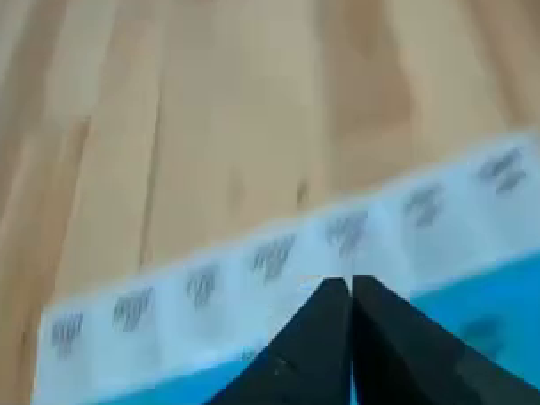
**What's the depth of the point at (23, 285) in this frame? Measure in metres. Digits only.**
0.285

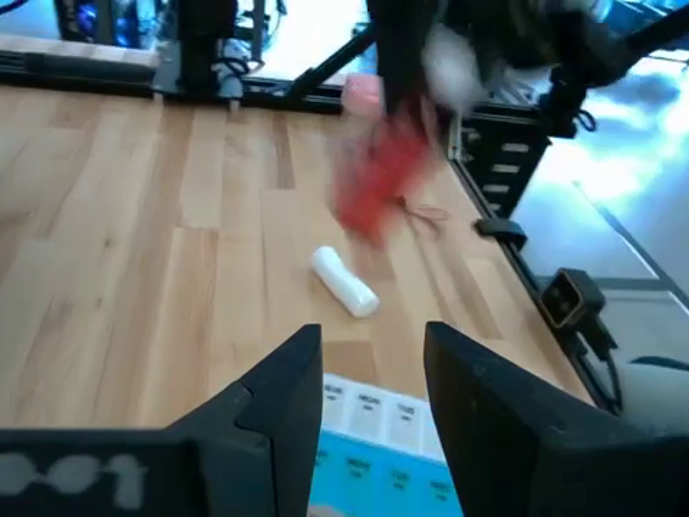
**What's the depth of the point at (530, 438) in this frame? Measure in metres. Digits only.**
0.061

